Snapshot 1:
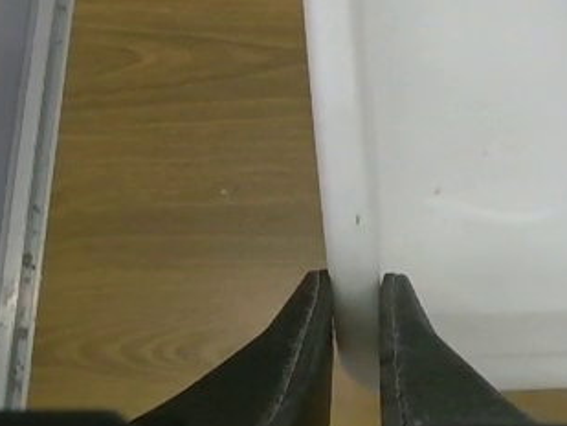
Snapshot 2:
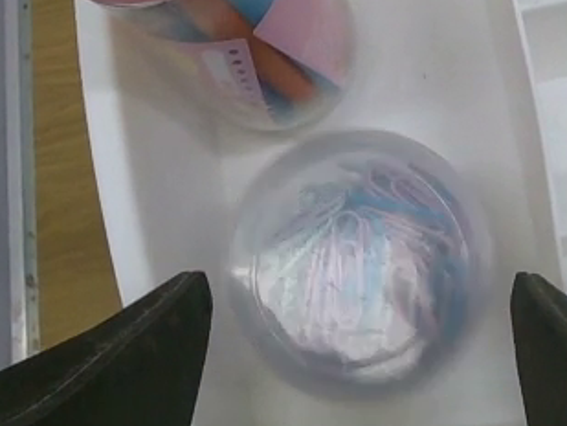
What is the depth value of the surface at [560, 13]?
The scene depth at the surface at [560, 13] is 15 centimeters.
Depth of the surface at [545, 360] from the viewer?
In camera coordinates, the surface at [545, 360] has a depth of 11 centimeters.
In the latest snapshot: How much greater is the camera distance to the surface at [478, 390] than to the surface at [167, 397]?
From the viewpoint, the surface at [478, 390] is farther than the surface at [167, 397] by approximately 7 centimeters.
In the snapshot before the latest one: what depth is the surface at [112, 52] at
The image puts the surface at [112, 52] at a depth of 42 centimeters.
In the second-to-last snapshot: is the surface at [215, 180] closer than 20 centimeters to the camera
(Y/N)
N
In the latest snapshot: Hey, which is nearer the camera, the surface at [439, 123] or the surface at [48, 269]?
Of the surface at [439, 123] and the surface at [48, 269], the lower depth value goes to the surface at [439, 123].
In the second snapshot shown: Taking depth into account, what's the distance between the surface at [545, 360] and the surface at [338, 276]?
The surface at [545, 360] and the surface at [338, 276] sit about 6 centimeters from each other.
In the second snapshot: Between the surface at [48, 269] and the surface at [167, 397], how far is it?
Going straight from the surface at [167, 397] to the surface at [48, 269] covers 36 centimeters.
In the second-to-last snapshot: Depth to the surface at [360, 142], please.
The surface at [360, 142] has a depth from the camera of 14 centimeters.
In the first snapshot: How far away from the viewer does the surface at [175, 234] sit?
From where the picture was taken, the surface at [175, 234] is about 40 centimeters away.
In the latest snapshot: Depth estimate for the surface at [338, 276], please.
The scene depth at the surface at [338, 276] is 17 centimeters.
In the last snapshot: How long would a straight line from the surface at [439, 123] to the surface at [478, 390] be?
Going straight from the surface at [439, 123] to the surface at [478, 390] covers 8 centimeters.
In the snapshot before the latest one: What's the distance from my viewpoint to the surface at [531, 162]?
In camera coordinates, the surface at [531, 162] has a depth of 20 centimeters.
